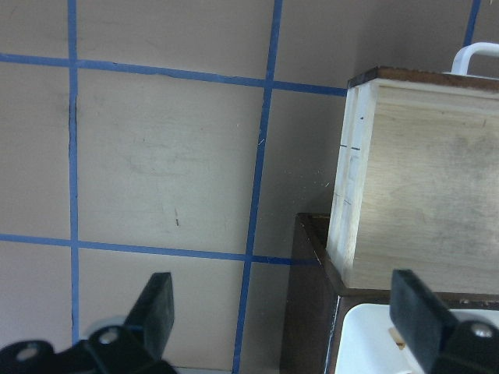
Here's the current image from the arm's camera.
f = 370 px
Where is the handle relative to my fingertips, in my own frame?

right by 18.0 centimeters, then up by 12.2 centimeters, then forward by 18.4 centimeters

